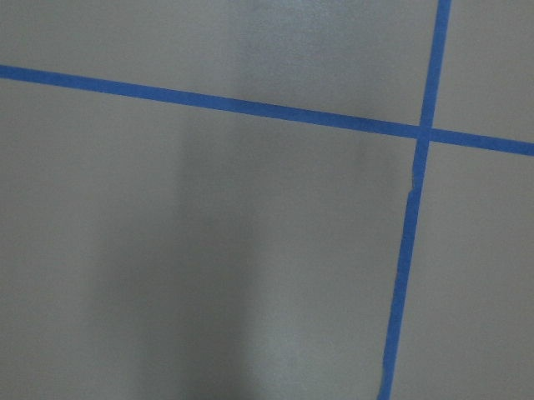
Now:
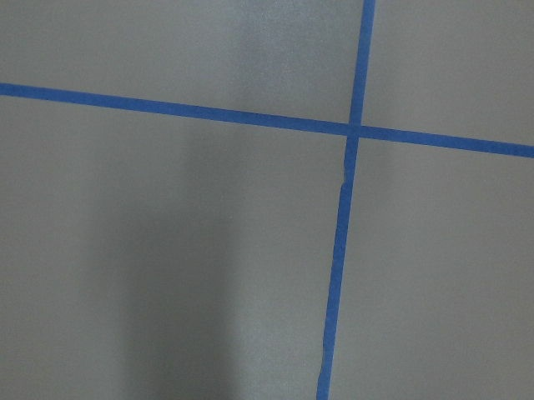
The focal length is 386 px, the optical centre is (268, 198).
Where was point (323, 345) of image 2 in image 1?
[382, 365]
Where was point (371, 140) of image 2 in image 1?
[444, 144]
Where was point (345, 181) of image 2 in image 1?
[412, 188]
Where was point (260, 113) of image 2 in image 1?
[323, 112]
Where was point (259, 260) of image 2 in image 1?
[317, 270]
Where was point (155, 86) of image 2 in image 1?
[211, 79]
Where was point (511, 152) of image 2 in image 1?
out of view
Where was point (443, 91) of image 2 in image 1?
[523, 93]
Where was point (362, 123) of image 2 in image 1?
[434, 126]
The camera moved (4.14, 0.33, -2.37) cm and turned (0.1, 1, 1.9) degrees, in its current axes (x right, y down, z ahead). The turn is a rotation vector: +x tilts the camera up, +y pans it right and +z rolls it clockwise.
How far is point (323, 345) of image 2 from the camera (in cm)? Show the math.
Same point in image 1: (382, 365)
Lens distortion: small
Corrected for the turn = (382, 365) rotated by (-0.1, -1, -1.9) degrees = (380, 361)
Shift in x = 380 - 323 = 57 px
Pixels from centre = 380 - 268 = 112 px
Depth = (focal length * move right - pixels from centre * move ahead) / shift = (386 * 4.14 - 112 * (-2.37)) / 57 = (1598.04 - (-265.44)) / 57 = 1863.48 / 57 = 32.7 cm
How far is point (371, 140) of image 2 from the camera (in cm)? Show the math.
Same point in image 1: (444, 144)
Lens distortion: small
Corrected for the turn = (444, 144) rotated by (-0.1, -1, -1.9) degrees = (434, 139)
Shift in x = 434 - 371 = 63 px
Pixels from centre = 434 - 268 = 166 px
Depth = (focal length * move right - pixels from centre * move ahead) / shift = (386 * 4.14 - 166 * (-2.37)) / 63 = (1598.04 - (-393.42)) / 63 = 1991.46 / 63 = 31.6 cm
